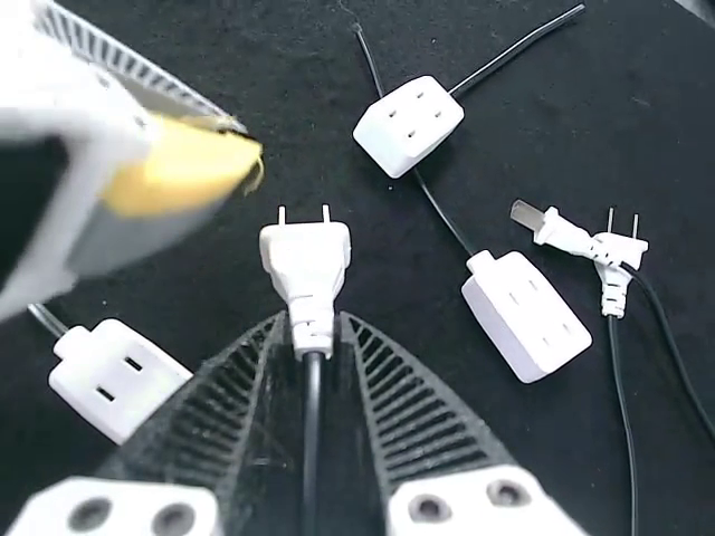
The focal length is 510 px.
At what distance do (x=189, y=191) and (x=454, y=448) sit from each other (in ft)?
0.229

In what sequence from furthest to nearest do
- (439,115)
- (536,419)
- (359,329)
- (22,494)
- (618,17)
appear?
(618,17) → (439,115) → (536,419) → (22,494) → (359,329)

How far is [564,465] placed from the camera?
206mm

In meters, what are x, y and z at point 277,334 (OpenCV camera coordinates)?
(-0.017, 0.017, 0.120)

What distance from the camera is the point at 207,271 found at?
20.4 cm

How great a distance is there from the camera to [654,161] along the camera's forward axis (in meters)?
0.283

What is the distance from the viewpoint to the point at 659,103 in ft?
0.995

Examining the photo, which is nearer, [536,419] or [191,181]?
[191,181]

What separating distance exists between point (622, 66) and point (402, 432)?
1.001 ft

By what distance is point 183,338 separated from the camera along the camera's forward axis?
19.3 cm

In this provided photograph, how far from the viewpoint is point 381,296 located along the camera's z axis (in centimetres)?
21.6

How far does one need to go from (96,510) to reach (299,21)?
250 millimetres

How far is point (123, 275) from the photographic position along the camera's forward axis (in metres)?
0.197

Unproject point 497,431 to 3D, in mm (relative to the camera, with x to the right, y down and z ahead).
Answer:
(59, 69, 206)

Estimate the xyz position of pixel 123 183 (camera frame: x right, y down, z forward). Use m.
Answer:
(-0.040, -0.014, 0.089)

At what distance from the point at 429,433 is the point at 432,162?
17.9cm

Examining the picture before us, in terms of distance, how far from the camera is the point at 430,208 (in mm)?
239

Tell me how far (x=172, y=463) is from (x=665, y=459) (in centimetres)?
21.8

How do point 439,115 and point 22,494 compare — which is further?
point 439,115

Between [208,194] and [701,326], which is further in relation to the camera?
[701,326]

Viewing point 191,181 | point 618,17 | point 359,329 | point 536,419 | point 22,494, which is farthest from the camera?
point 618,17

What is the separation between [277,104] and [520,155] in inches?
4.96

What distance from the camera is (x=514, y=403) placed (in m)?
0.211
